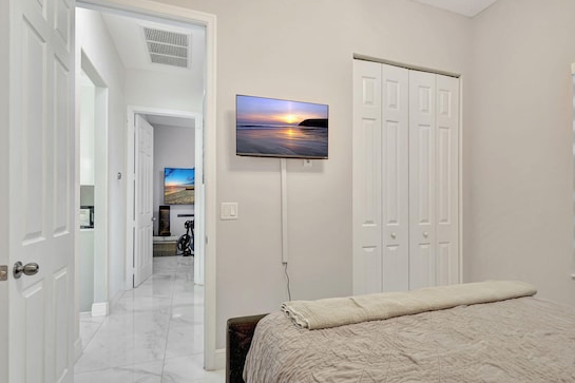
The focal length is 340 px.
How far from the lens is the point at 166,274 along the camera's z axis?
18.1 feet

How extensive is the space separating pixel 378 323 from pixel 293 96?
6.12ft

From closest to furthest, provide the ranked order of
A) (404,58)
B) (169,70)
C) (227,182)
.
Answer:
(227,182) < (404,58) < (169,70)

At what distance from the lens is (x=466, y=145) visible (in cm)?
323

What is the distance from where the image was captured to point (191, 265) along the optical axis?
6.30 m

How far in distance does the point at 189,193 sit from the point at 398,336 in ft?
24.1

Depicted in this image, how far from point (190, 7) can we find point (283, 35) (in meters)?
0.68

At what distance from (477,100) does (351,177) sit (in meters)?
1.56

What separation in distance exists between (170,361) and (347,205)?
1812 millimetres

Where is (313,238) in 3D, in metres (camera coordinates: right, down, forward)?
(0.21, 0.38, 2.65)

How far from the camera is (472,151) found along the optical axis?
10.6 ft

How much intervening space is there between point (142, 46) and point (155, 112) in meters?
0.91

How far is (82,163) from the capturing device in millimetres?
3659

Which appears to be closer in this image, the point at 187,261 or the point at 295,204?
the point at 295,204

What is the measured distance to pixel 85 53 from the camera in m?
3.01

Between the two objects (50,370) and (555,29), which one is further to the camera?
(555,29)

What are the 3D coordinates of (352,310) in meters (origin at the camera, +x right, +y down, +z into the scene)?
(0.27, 0.48, 1.33)

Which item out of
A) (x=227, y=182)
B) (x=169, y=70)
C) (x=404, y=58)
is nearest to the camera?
(x=227, y=182)

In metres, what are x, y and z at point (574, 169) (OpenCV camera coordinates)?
(2.08, -0.16, 2.34)

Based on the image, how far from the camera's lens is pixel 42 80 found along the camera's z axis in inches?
64.9

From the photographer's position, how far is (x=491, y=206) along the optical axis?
9.88 ft

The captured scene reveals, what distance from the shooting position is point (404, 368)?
3.03 feet

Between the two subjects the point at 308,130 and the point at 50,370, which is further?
the point at 308,130
